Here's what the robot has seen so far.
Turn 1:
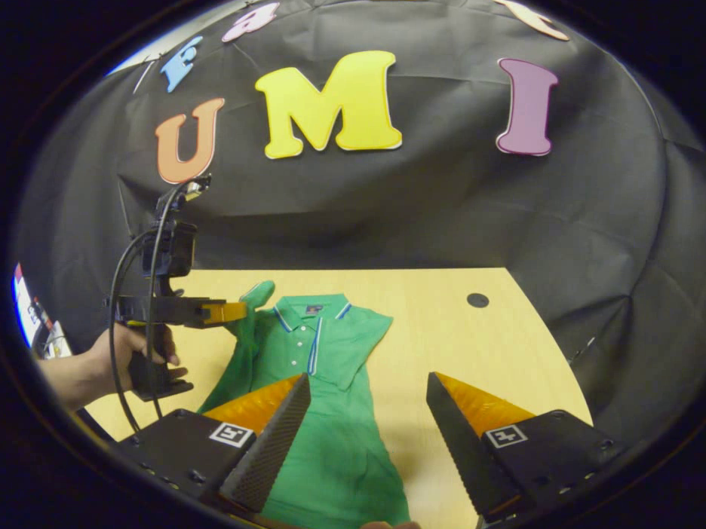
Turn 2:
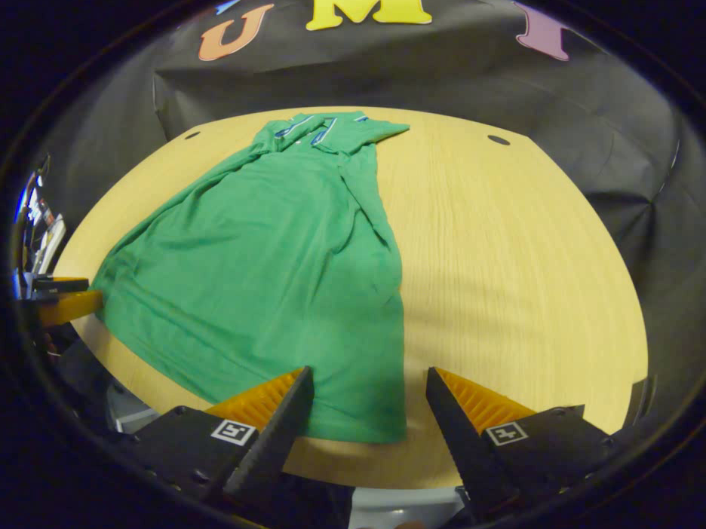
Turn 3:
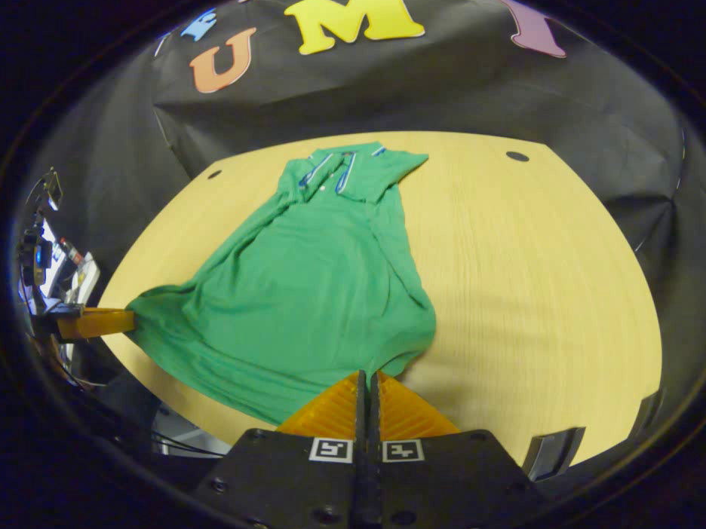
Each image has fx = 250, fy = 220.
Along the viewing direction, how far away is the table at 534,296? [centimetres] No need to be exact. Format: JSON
{"result_cm": 21}
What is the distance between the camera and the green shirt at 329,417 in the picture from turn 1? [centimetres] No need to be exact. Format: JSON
{"result_cm": 29}
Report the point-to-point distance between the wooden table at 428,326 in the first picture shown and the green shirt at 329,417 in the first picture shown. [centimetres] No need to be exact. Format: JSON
{"result_cm": 27}
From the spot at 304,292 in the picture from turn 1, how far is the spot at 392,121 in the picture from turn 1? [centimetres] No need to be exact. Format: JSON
{"result_cm": 50}
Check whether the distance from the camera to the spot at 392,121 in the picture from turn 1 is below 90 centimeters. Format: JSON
{"result": true}
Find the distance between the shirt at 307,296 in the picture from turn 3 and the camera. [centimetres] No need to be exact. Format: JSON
{"result_cm": 27}
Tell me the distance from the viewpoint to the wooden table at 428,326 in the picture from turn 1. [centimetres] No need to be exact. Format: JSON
{"result_cm": 45}
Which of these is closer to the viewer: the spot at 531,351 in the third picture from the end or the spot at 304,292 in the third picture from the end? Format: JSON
{"result": "spot at 531,351 in the third picture from the end"}
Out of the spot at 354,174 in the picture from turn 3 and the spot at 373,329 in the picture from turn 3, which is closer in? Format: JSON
{"result": "spot at 373,329 in the picture from turn 3"}
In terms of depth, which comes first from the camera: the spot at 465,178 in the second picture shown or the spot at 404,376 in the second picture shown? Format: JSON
{"result": "spot at 404,376 in the second picture shown"}
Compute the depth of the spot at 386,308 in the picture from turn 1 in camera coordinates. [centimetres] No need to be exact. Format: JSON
{"result_cm": 51}
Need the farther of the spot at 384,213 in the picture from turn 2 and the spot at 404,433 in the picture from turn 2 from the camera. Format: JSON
{"result": "spot at 384,213 in the picture from turn 2"}
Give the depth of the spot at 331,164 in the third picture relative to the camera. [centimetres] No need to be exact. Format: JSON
{"result_cm": 42}
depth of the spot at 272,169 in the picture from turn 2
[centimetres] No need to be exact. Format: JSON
{"result_cm": 30}
